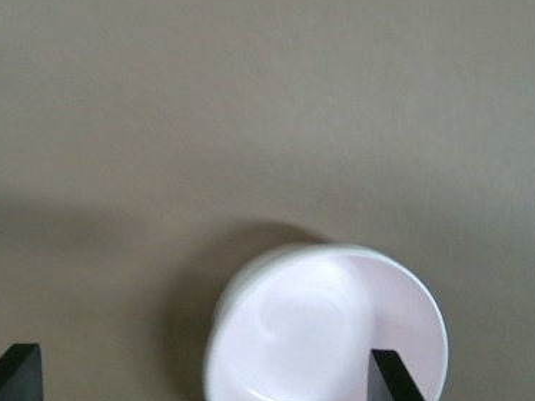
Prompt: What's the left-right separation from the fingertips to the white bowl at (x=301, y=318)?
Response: 4.1 centimeters right

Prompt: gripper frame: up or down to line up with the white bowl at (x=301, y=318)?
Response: down

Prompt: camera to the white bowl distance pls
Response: 28.4 centimeters

